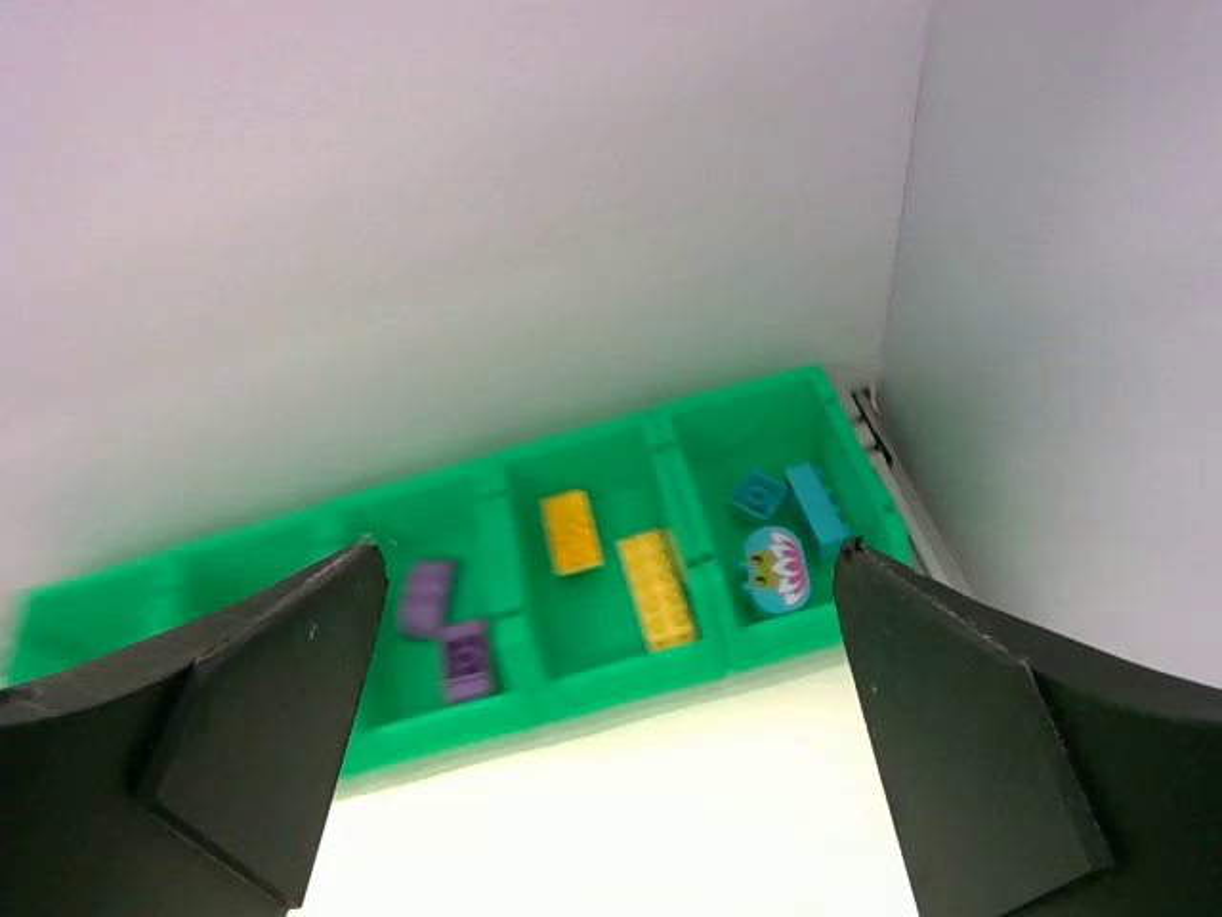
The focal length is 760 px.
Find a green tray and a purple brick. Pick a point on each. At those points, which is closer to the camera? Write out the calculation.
Green tray: at (663, 467), depth ~ 48.9 cm
Purple brick: at (430, 577), depth ~ 54.7 cm
Comparison: 48.9 < 54.7
Closer to the camera: green tray
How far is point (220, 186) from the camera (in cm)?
36.8
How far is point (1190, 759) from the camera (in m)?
0.06
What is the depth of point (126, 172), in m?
0.35
